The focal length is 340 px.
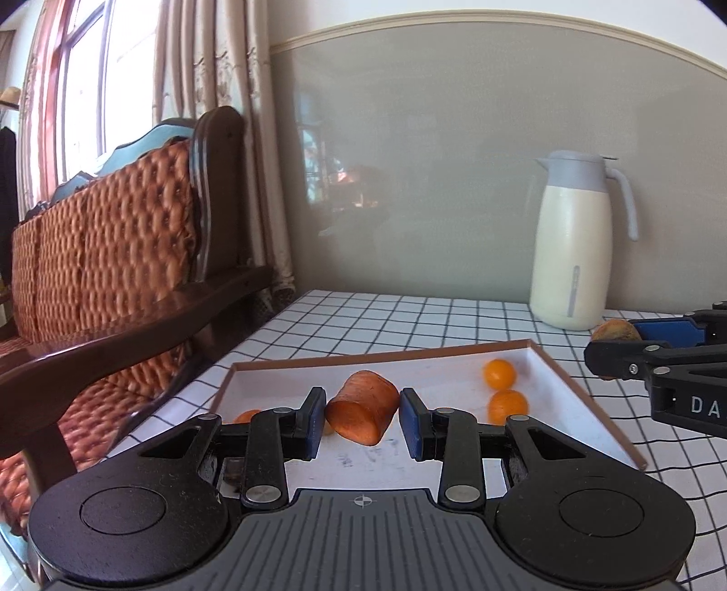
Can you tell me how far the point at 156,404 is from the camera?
461 mm

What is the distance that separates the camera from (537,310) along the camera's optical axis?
50.3 centimetres

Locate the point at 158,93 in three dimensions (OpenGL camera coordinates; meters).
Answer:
(-0.502, 0.541, -0.587)

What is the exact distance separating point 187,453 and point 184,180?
0.626 m

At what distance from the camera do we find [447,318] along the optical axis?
0.545 meters

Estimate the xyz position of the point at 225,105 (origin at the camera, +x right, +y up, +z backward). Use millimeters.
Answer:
(-297, 449, -585)

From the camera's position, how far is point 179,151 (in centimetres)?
53.8

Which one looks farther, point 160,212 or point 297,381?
point 160,212

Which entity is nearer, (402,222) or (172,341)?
(172,341)

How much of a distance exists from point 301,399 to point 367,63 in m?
0.615

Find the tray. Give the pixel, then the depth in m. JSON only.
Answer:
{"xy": [564, 398], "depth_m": 0.284}

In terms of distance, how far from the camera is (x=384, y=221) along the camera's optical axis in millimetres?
650

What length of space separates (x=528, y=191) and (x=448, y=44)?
0.322 metres

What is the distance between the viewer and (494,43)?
0.445 meters

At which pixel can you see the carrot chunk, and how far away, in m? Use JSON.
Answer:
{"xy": [363, 405], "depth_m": 0.129}

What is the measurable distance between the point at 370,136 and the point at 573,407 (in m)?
0.570

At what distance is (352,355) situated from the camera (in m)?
0.351

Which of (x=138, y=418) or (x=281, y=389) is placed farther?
(x=138, y=418)

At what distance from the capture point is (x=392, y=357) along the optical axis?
35.3 cm
